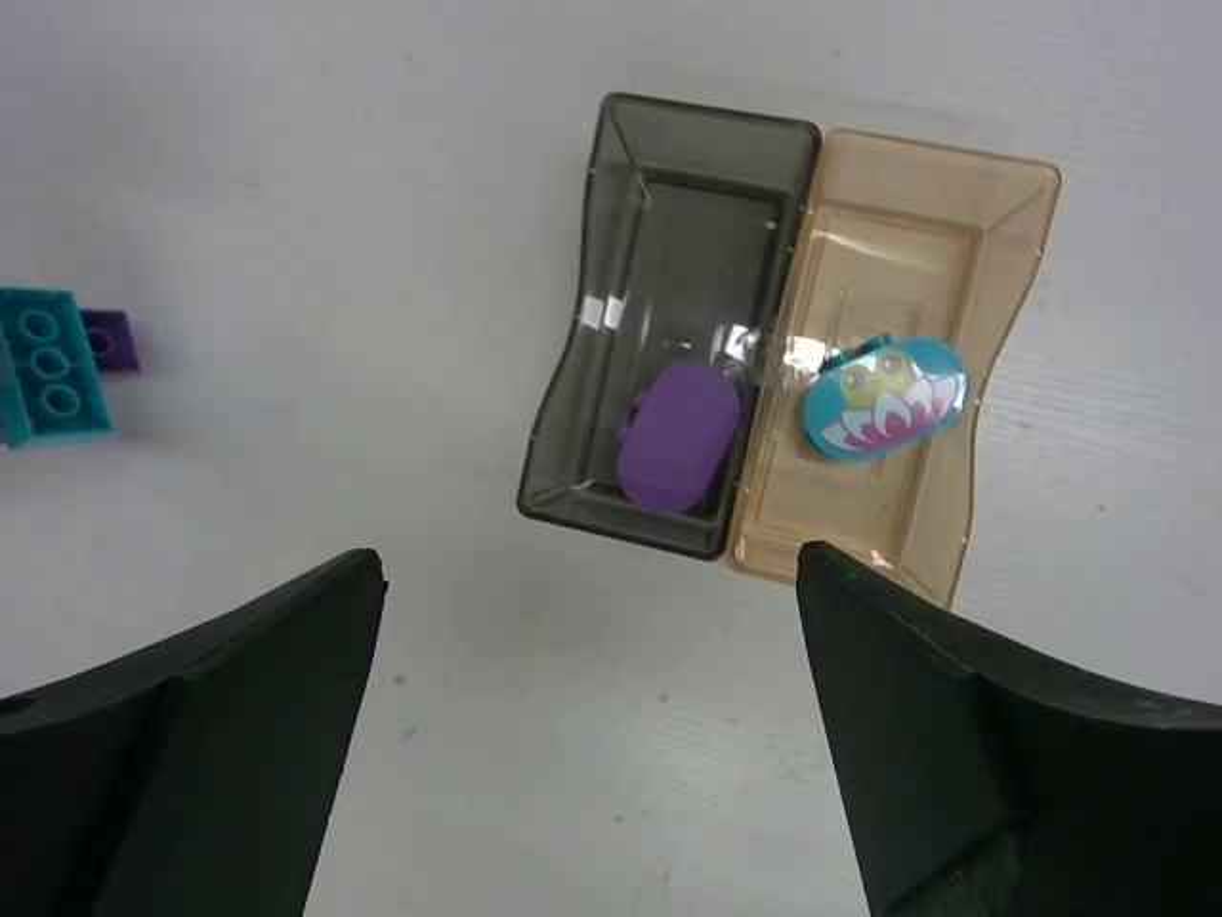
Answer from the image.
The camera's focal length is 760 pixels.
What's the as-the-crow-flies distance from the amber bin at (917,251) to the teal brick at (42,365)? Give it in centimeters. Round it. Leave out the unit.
38
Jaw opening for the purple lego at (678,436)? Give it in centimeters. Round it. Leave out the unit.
4
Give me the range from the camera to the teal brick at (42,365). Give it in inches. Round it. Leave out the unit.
13
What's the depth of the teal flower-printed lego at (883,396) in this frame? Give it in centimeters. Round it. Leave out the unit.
29
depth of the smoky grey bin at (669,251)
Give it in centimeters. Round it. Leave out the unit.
33
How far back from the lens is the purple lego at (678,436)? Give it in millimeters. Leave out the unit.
302
